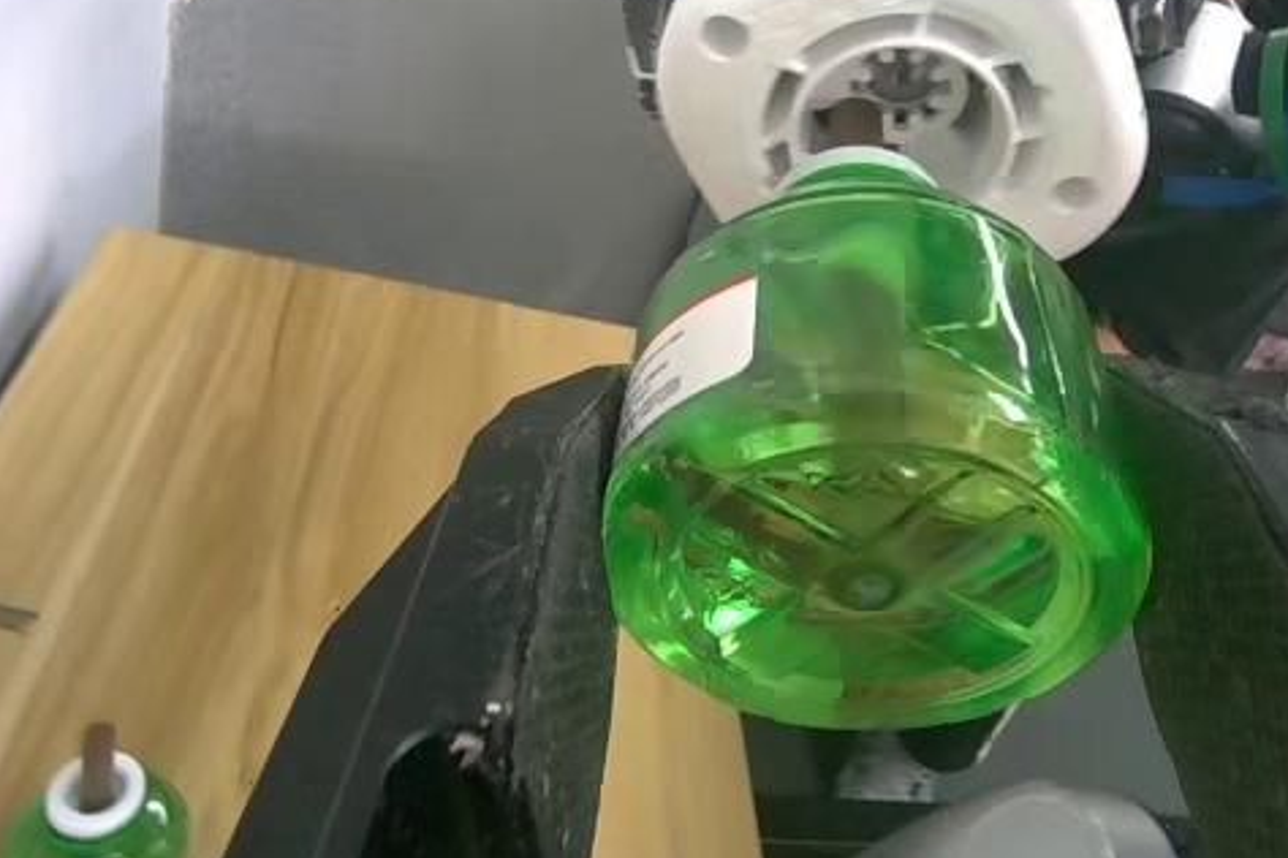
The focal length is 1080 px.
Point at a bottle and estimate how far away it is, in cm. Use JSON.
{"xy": [873, 525], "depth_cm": 8.1}
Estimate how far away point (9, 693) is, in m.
0.331
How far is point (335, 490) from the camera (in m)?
0.440
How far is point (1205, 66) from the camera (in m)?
0.329
